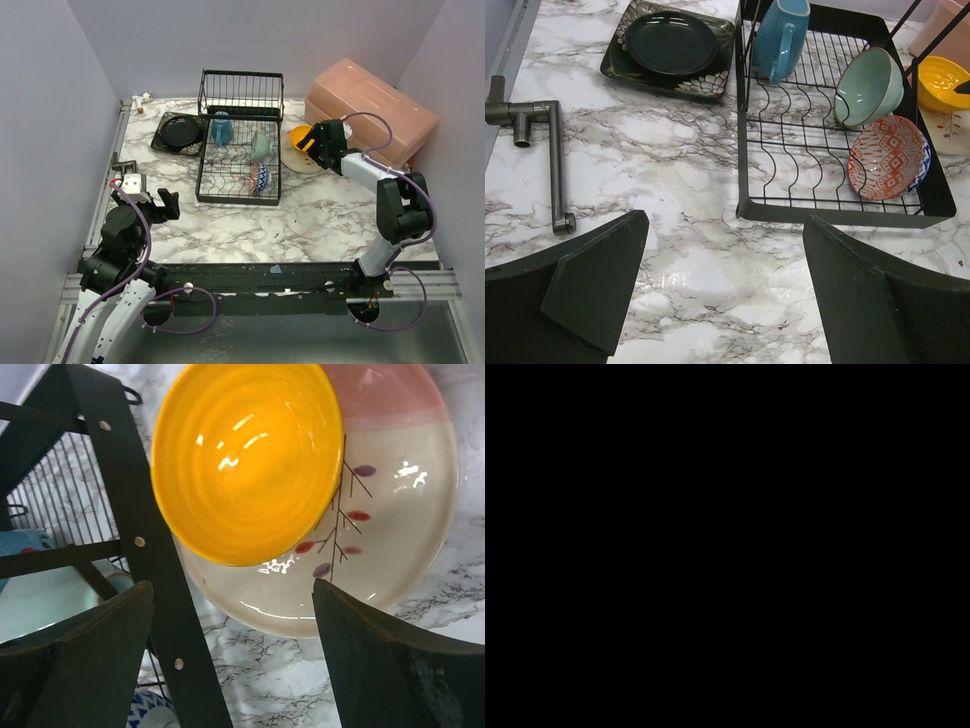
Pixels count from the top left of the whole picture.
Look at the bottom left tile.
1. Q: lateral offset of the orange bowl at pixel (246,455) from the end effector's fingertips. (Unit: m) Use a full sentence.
The lateral move that lines the hand up with the orange bowl at pixel (246,455) is 0.008 m right.
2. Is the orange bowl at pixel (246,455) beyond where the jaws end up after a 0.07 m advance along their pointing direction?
yes
